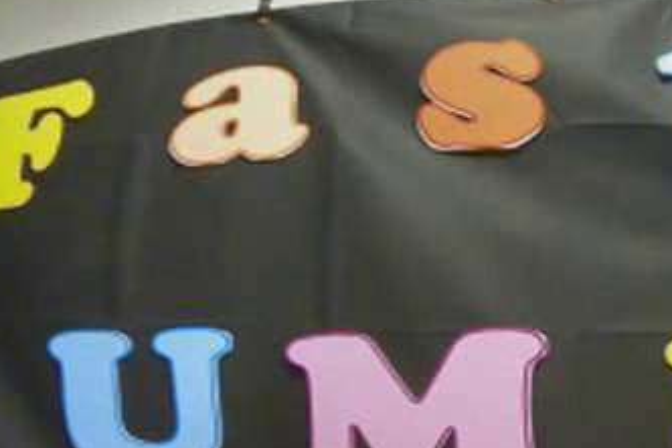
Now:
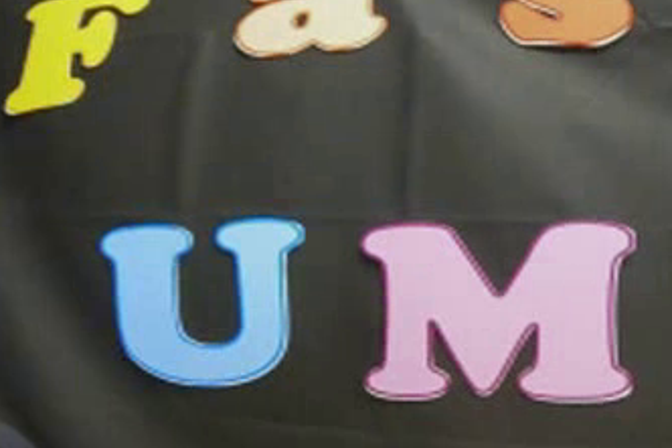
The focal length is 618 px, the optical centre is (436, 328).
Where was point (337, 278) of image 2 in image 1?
[264, 384]
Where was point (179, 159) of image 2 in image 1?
[118, 265]
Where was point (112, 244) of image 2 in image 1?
[58, 346]
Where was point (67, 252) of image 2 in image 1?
[19, 349]
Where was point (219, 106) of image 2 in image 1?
[154, 215]
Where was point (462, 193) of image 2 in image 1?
[380, 301]
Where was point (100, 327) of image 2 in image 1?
[50, 422]
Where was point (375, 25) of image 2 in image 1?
[298, 133]
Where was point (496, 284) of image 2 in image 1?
[414, 391]
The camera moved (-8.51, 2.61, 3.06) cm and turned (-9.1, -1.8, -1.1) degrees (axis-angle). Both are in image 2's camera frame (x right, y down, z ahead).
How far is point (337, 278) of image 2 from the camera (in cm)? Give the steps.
In image 1: (264, 384)
Lens distortion: too large to triangulate
Estimated depth ≈ 81.5 cm
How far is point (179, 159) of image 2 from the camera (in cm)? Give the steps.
In image 1: (118, 265)
Lens distortion: too large to triangulate
Estimated depth ≈ 82.8 cm
